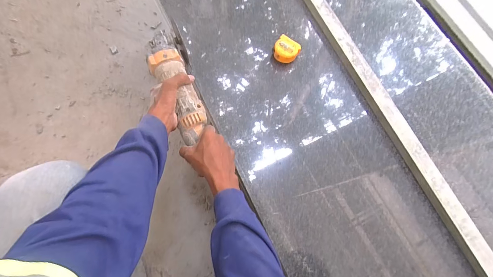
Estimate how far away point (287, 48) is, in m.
0.568
